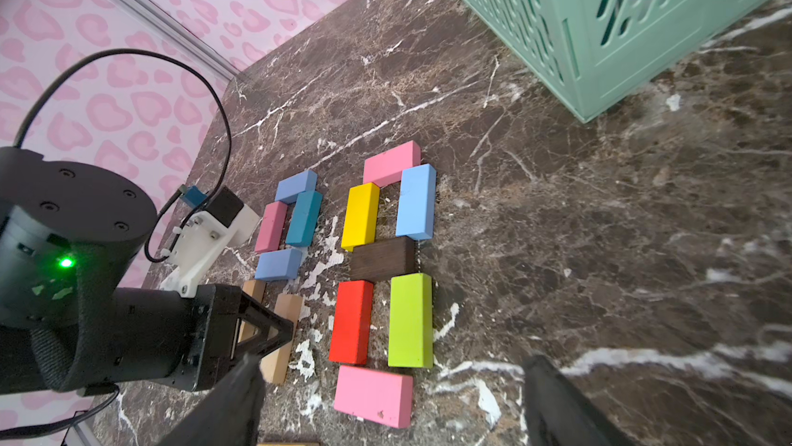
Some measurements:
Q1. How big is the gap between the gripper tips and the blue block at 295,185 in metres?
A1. 0.332 metres

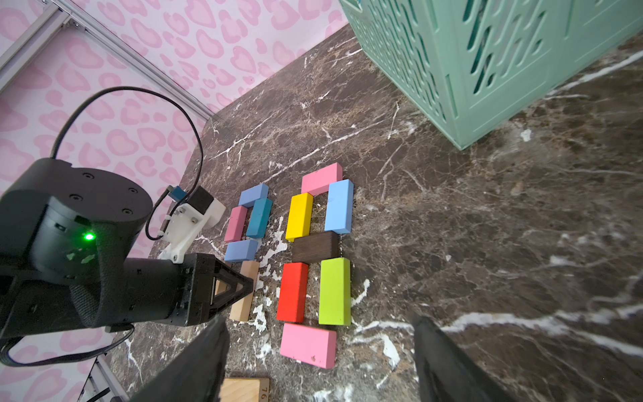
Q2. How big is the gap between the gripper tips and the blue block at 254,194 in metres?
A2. 0.328 metres

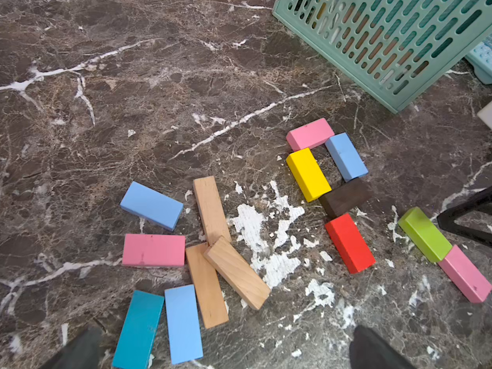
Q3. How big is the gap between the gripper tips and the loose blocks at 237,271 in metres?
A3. 0.171 metres

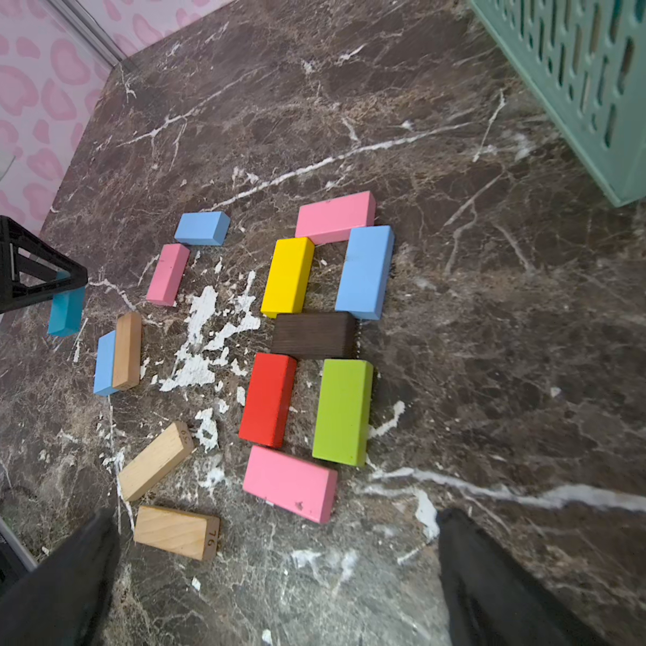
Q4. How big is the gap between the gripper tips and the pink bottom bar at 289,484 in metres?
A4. 0.144 metres

